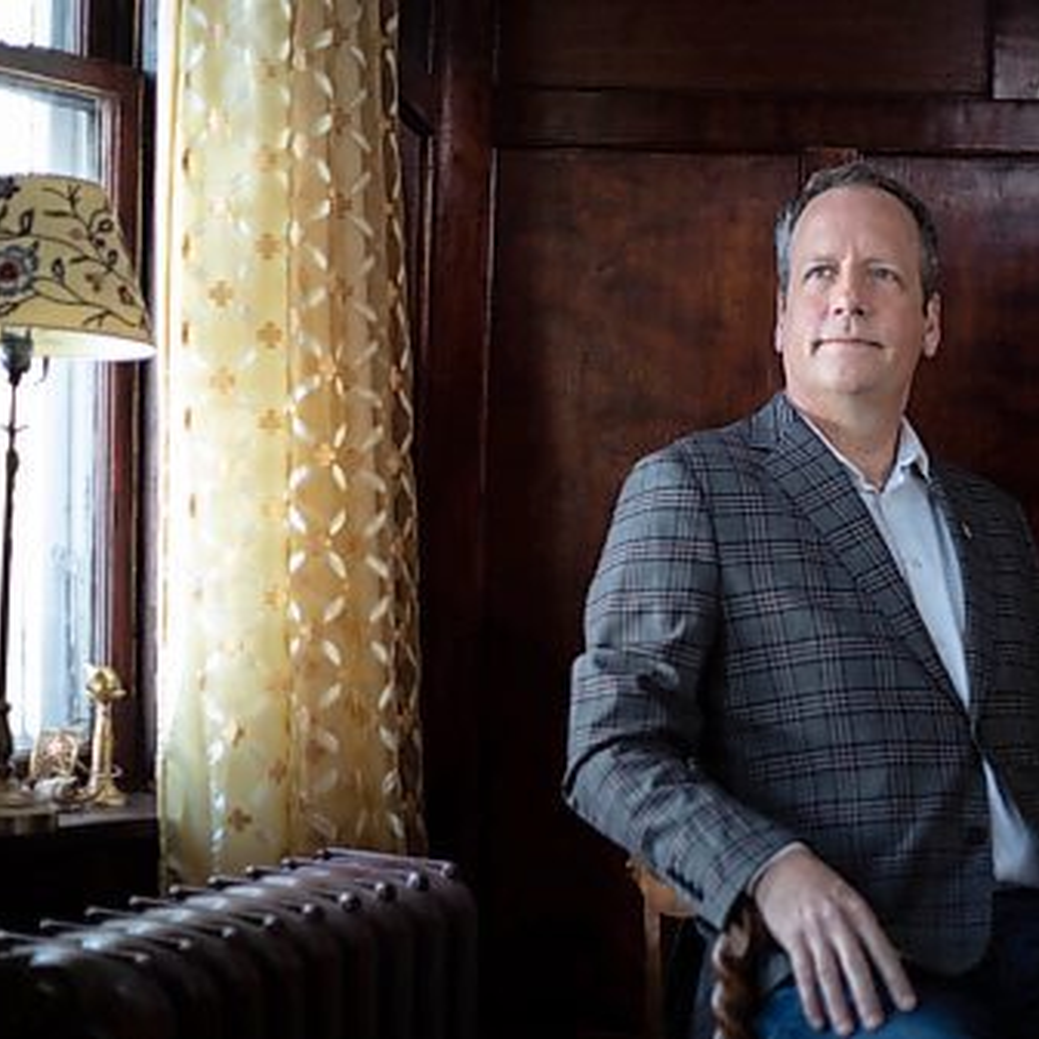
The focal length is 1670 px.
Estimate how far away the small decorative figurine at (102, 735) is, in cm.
224.4
